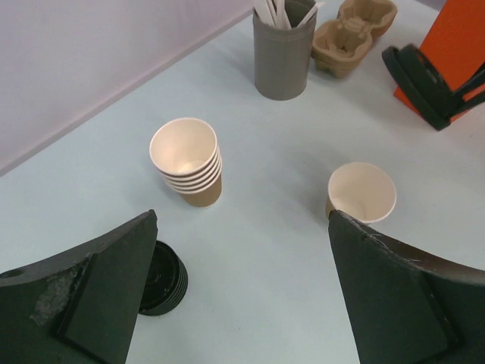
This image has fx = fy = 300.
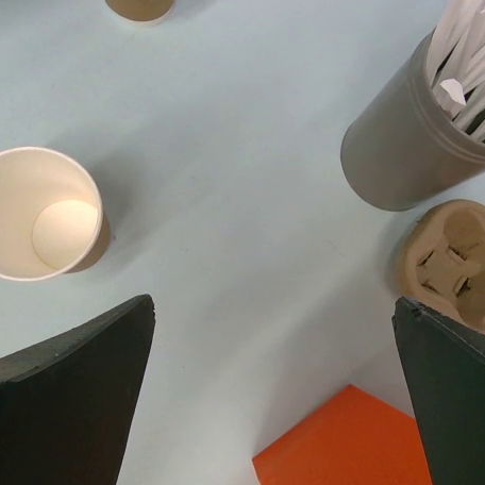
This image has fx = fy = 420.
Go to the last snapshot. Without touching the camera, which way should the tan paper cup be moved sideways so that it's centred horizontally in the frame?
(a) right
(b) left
a
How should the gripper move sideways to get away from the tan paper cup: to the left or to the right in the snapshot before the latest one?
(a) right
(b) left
b
